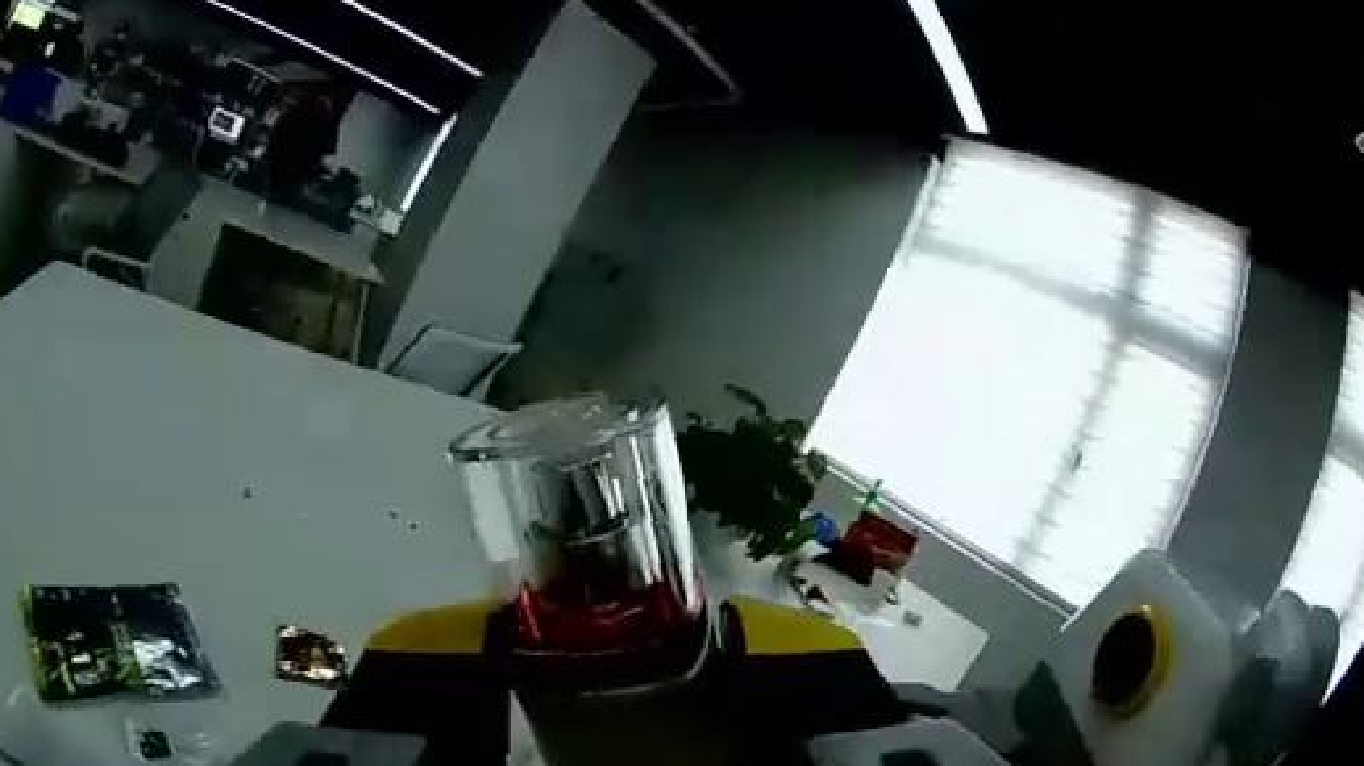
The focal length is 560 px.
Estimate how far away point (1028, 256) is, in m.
2.05
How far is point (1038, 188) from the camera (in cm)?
205.9
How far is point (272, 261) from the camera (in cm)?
316.8
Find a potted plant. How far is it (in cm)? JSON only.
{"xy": [751, 472], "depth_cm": 100.6}
